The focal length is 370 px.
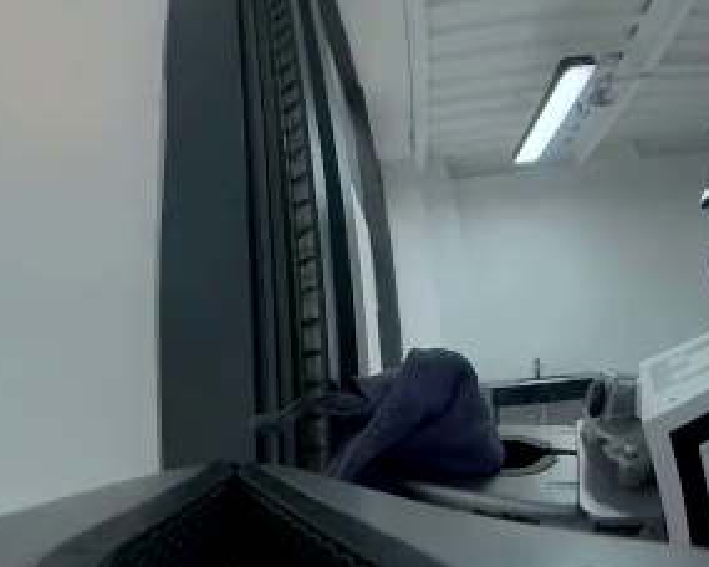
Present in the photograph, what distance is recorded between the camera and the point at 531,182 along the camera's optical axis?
3540mm

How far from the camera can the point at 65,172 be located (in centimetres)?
11.9

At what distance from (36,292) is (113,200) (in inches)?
2.52

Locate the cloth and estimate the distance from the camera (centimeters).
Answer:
[426,411], 14.8 centimeters

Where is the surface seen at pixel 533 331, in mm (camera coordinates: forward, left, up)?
(3234, -1518, -394)

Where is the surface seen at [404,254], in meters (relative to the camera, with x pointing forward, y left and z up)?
(2.886, -0.370, 0.211)

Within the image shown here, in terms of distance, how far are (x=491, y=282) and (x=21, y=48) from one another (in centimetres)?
351.0

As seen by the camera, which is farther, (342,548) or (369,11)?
(369,11)

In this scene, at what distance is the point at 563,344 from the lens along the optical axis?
319.6 centimetres

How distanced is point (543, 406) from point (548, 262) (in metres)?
1.22

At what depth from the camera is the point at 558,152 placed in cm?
343.2

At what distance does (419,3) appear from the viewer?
61.22 inches

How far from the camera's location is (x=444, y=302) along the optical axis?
3.27 m

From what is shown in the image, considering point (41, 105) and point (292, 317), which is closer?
point (41, 105)

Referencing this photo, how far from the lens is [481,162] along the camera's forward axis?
3607 millimetres

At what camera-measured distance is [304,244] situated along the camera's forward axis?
0.620 feet

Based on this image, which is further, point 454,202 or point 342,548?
point 454,202

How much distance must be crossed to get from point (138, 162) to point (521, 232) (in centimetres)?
366.2
